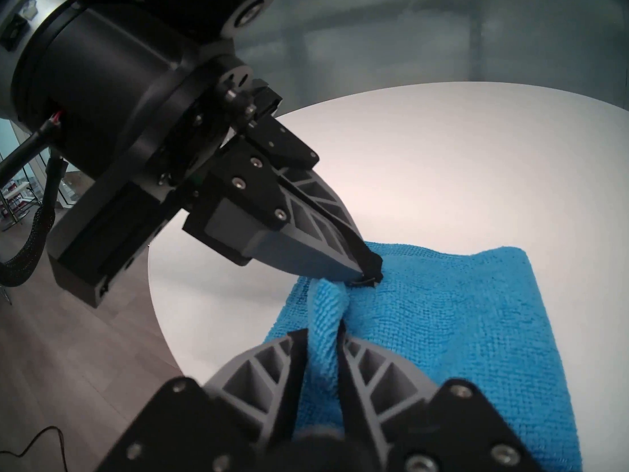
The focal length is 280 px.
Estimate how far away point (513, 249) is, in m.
0.15
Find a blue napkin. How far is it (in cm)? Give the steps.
Pixel: (467, 318)
Edges: (280, 313), (563, 369)
Span in the image = sqrt((563 - 280)^2 + (369 - 313)^2) = 288 px
Real span: about 13.0 cm
Distance from the camera = focal length * real span / span in the image = 280 * 13.0 / 288 = 12.6 cm
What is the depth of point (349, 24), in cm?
77.4
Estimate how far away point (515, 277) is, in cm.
13.4
